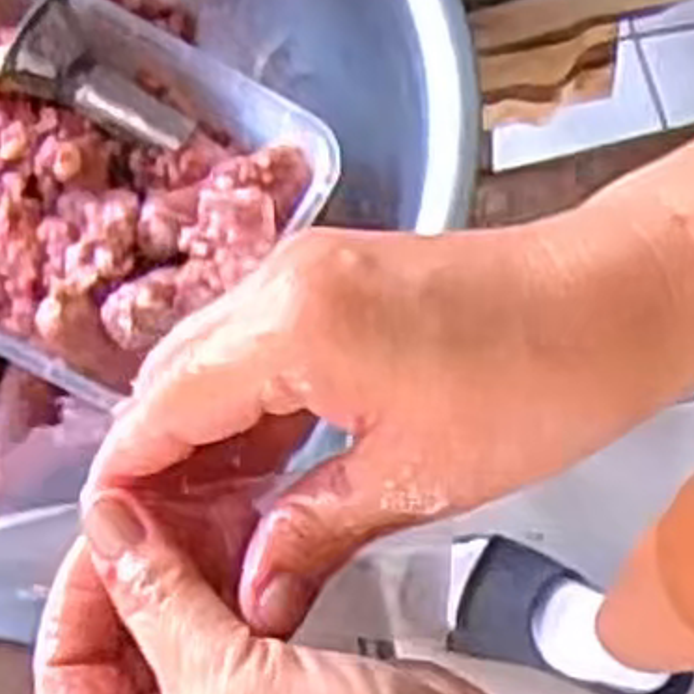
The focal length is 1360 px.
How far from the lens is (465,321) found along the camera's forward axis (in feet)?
0.97

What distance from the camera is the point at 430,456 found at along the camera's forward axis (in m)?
0.30

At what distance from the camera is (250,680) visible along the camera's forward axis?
29.4cm

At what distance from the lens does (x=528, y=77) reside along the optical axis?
690 mm

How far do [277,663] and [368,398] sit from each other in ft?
0.20

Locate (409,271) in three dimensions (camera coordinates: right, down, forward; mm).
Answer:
(14, -17, 304)

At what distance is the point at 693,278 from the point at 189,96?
351 millimetres

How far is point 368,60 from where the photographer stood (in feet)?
2.05

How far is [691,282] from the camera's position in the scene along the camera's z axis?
0.999 feet

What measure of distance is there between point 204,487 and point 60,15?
302 millimetres

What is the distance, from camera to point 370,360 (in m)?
0.30

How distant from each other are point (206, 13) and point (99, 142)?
0.13 m

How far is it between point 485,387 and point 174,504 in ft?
0.30

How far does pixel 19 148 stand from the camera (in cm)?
57.6

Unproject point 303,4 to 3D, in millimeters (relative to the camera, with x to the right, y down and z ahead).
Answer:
(-21, -161, 638)

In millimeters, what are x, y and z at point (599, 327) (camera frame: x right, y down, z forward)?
(54, -4, 299)

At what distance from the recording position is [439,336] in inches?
11.61
